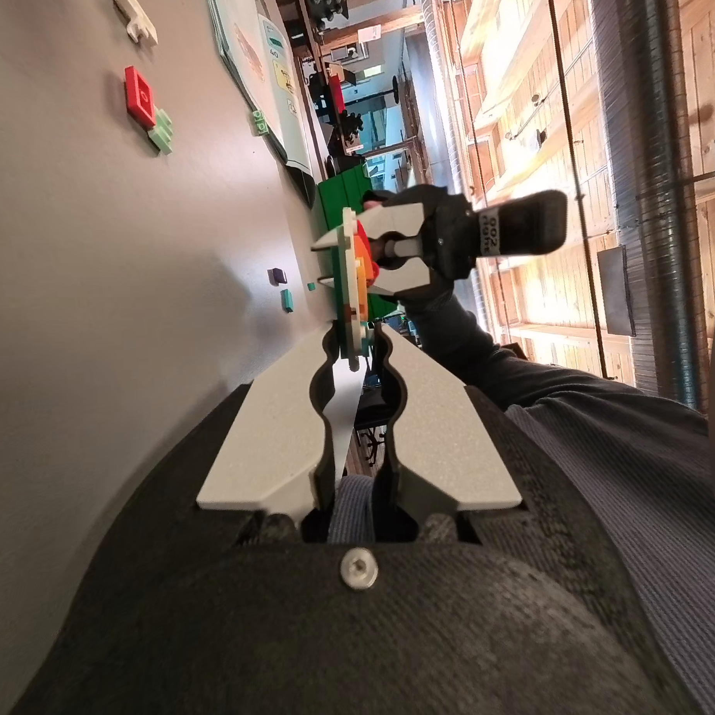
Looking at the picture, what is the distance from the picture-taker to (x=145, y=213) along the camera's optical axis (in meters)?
0.103

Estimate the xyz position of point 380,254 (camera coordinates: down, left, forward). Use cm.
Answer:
(-9.7, -2.1, 29.5)

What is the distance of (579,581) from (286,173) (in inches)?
15.37

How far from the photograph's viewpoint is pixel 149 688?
0.129ft

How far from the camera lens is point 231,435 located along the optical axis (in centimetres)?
7.9

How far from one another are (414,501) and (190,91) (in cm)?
20.9

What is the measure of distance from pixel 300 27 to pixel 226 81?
3.687 m

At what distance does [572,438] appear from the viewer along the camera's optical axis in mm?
275

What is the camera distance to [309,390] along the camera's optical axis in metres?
0.092

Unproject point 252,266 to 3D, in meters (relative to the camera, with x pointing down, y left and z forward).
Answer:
(-0.054, 0.062, 0.185)

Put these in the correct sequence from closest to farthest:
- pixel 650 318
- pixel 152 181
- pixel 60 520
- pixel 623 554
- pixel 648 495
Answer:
pixel 60 520, pixel 152 181, pixel 623 554, pixel 648 495, pixel 650 318

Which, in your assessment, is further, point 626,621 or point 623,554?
point 623,554

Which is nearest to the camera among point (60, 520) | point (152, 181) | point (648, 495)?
point (60, 520)

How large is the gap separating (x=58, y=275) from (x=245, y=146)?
19.9cm

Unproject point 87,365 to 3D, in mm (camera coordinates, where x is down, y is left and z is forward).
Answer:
(2, 62, 72)

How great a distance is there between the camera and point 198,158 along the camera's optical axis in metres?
0.148

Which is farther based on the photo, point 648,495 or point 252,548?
point 648,495

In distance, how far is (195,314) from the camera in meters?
0.118

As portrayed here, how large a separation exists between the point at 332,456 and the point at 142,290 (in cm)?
7.5

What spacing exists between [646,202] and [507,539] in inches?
114.81

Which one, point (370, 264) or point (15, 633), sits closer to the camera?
point (15, 633)

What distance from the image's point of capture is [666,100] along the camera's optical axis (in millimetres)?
1864

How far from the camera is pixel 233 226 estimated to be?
0.170 meters
